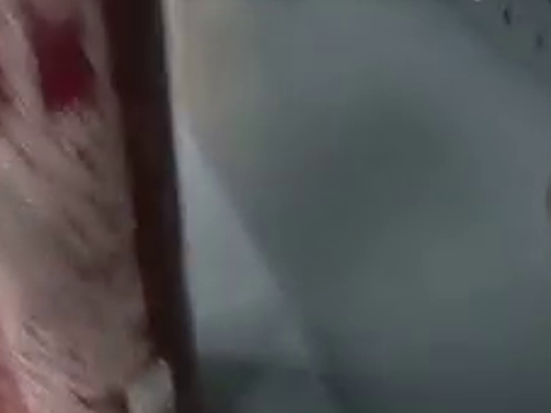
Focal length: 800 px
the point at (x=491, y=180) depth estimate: 0.37 m.
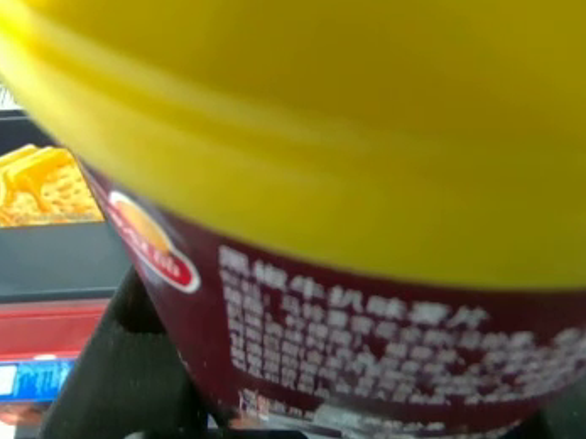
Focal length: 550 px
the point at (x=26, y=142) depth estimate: 0.30 m.
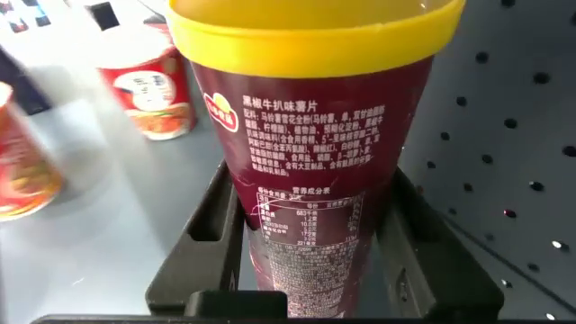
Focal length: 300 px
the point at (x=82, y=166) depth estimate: 0.38 m.
